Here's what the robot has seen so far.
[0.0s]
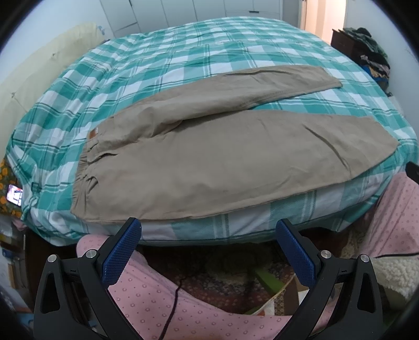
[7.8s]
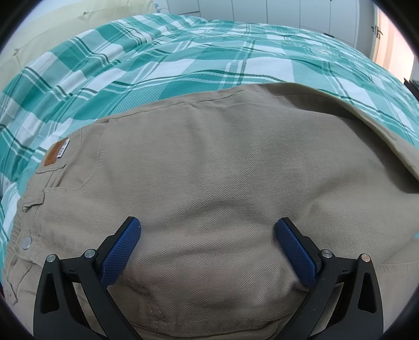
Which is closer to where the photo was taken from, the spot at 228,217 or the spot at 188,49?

spot at 228,217

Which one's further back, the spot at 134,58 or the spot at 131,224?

spot at 134,58

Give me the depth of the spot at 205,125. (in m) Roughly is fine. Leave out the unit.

0.14

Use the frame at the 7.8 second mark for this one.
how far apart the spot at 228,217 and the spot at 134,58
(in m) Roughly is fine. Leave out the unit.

0.45

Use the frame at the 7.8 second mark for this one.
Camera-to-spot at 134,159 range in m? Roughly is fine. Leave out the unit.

0.13

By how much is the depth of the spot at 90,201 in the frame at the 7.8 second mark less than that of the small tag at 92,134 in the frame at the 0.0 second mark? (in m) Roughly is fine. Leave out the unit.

0.29

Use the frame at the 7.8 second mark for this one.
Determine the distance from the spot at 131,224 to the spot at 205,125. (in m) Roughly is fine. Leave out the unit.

0.10

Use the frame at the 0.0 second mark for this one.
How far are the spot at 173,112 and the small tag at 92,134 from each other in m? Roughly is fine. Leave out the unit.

0.29

